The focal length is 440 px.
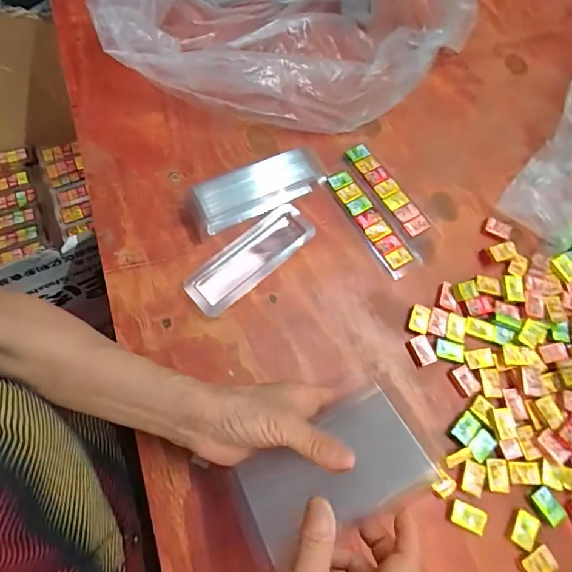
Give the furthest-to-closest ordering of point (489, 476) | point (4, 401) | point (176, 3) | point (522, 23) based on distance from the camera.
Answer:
point (522, 23), point (176, 3), point (489, 476), point (4, 401)

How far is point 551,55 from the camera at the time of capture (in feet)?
1.90

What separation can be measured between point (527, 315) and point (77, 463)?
1.336ft

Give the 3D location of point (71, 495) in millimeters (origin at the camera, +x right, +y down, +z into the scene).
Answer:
(-141, 137, 284)

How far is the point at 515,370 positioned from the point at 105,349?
355 millimetres

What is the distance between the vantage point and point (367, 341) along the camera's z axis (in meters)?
0.42

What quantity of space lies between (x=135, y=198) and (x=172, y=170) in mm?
49

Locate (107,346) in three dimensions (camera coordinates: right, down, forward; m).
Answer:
(-0.130, 0.043, 0.309)

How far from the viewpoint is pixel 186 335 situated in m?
0.40

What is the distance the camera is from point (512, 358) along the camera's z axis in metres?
0.42

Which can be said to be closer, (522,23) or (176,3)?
(176,3)

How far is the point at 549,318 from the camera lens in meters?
0.43

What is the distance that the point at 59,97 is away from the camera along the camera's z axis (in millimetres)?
703

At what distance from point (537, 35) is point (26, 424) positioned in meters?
0.75

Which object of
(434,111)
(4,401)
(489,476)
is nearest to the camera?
(4,401)

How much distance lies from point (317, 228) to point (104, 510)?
0.31 m

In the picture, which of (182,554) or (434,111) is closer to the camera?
(182,554)

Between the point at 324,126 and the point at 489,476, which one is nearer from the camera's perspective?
the point at 489,476

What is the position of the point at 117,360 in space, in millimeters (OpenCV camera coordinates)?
(-119, 52, 302)

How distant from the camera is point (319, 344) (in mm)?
411

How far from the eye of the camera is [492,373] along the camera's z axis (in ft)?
1.36

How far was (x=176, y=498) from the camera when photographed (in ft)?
1.16

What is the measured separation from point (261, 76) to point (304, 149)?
3.51 inches
